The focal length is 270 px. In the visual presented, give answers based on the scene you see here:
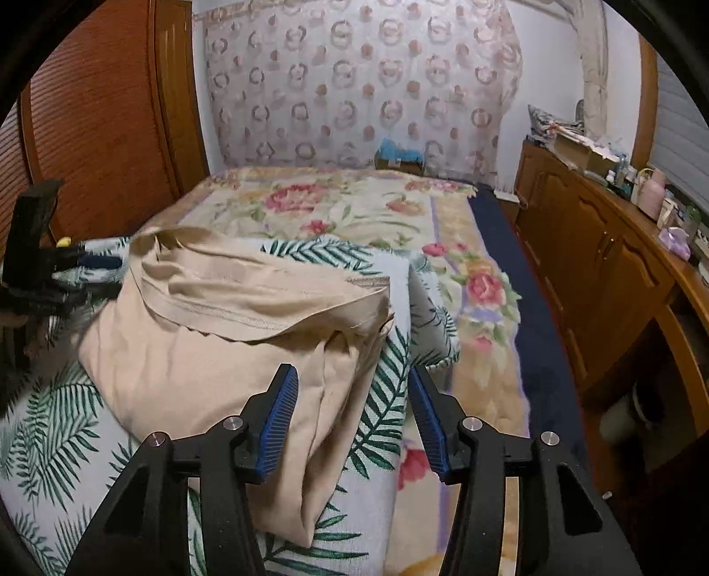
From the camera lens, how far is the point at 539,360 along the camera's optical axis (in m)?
0.491

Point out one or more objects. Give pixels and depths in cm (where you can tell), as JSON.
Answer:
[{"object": "floral bedspread", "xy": [354, 208], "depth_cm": 108.7}, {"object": "beige garment", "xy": [212, 354]}, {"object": "wooden cabinets", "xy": [589, 265], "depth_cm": 88.4}, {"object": "patterned curtain", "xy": [354, 79], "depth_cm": 139.5}]

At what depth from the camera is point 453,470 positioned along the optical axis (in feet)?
0.209

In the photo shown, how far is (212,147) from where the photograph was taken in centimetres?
178.4

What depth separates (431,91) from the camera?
1.369 metres

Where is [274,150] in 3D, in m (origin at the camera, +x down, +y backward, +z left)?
(-1.152, -1.842, 0.593)

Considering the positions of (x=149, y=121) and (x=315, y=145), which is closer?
(x=149, y=121)

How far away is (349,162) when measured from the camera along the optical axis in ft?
6.078

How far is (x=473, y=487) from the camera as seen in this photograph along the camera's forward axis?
0.172ft

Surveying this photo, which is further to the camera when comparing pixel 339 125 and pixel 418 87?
pixel 339 125

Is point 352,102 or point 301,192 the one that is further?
point 352,102

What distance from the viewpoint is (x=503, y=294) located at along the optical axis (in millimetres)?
630

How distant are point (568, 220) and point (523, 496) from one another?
1498 millimetres

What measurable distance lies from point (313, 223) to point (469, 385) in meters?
0.801

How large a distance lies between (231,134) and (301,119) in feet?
2.013

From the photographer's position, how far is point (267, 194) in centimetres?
120.5

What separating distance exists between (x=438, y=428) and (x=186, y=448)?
3.13 inches

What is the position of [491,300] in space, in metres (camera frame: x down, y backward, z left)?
(-0.002, -0.614, -0.337)
